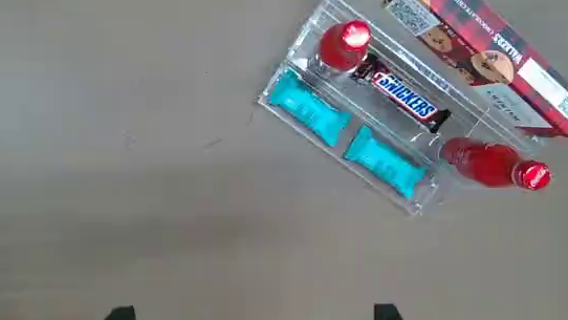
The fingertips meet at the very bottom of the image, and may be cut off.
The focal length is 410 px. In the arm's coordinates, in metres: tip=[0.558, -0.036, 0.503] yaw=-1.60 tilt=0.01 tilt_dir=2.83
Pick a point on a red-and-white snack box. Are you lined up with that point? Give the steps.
Red-and-white snack box: at (489, 43)
Spot straight below the gripper: (277, 160)
Gap right in the image: about 0.213 m
Gap up in the image: about 0.140 m
Image right, in the arm's axes = (cos(yaw), sin(yaw)) = (cos(-1.60), sin(-1.60)) = (-0.029, -1.000)
Image up, in the arm's axes = (-sin(yaw), cos(yaw)) = (1.000, -0.029)
Move = gap right * image right + gap up * image up = 0.213 * (-0.029, -1.000) + 0.140 * (1.000, -0.029) = (0.134, -0.217) m
Goal = tip + move = (0.558, -0.036) + (0.134, -0.217) = (0.692, -0.253) m
Length of the move = sqrt(0.134^2 + (-0.217)^2) = 0.255 m
Lined up (within 0.02 m)? 0.255 >= 0.02, so no
